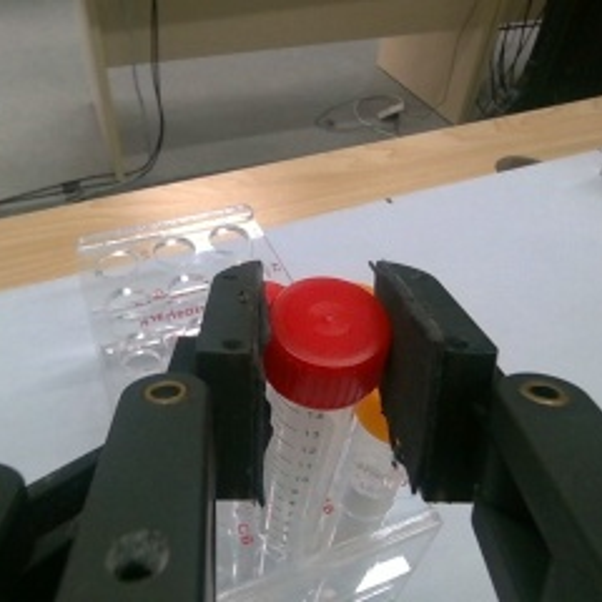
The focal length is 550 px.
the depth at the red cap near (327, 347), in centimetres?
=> 9.5 cm
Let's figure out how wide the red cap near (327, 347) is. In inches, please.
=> 0.8 in
